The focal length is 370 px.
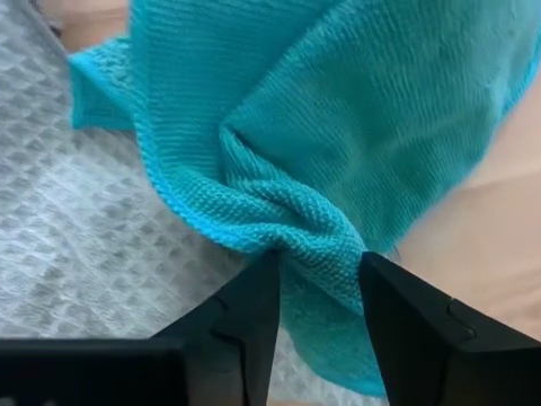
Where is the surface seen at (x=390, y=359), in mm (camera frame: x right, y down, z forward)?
(27, 36, 81)

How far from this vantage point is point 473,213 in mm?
175

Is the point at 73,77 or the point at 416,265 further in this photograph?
the point at 416,265

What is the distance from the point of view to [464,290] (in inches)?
6.97

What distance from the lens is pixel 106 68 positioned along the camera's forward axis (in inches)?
5.30

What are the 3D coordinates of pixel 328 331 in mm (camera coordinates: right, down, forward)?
(20, 45, 126)

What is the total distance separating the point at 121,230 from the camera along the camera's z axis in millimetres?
136

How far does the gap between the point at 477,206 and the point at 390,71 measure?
99 mm

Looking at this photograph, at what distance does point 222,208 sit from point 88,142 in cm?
7.2

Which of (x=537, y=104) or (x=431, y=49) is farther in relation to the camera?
(x=537, y=104)

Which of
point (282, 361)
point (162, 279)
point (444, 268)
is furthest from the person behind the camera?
point (444, 268)

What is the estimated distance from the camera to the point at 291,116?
0.116m

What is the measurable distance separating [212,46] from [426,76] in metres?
0.070

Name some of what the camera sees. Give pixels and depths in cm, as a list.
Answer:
- teal towel (308, 239): 10.8 cm

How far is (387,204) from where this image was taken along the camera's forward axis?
0.472 ft

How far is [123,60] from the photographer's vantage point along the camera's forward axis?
0.440 feet

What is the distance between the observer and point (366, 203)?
0.140 meters

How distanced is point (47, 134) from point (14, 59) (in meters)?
0.027
